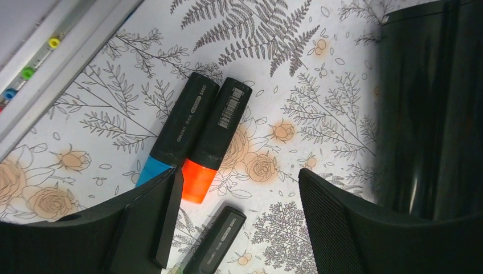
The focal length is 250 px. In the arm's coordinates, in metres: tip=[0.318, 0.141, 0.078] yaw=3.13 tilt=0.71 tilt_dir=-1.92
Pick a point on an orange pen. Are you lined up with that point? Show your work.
Orange pen: pixel (205, 158)
Spot straight below the gripper: (222, 149)
Offset right in the image ≈ -0.014 m
Offset up in the image ≈ -0.006 m
Image right, in the arm's axes = (cos(yaw), sin(yaw)) = (cos(3.13), sin(3.13)) = (-1.000, 0.012)
Image up, in the arm's axes = (-sin(yaw), cos(yaw)) = (-0.012, -1.000)
Move = offset right × image right + offset up × image up = -0.014 × (-1.000, 0.012) + (-0.006) × (-0.012, -1.000) = (0.014, 0.006) m
New position = tip + move = (0.318, 0.141) + (0.014, 0.006) = (0.332, 0.147) m
Length of the move = √(0.014² + 0.006²) = 0.015 m
Lined up (within 0.02 m)? 0.015 < 0.02, so yes
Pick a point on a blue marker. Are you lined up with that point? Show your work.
Blue marker: pixel (187, 118)
Spot straight below the gripper: (222, 149)
Offset right in the image ≈ -0.027 m
Offset up in the image ≈ 0.026 m
Image right, in the arm's axes = (cos(yaw), sin(yaw)) = (cos(3.13), sin(3.13)) = (-1.000, 0.012)
Image up, in the arm's axes = (-sin(yaw), cos(yaw)) = (-0.012, -1.000)
Move = offset right × image right + offset up × image up = -0.027 × (-1.000, 0.012) + 0.026 × (-0.012, -1.000) = (0.027, -0.026) m
New position = tip + move = (0.318, 0.141) + (0.027, -0.026) = (0.345, 0.115) m
Length of the move = √(0.027² + (-0.026)²) = 0.037 m
Lined up (within 0.02 m)? 0.037 ≥ 0.02, so no
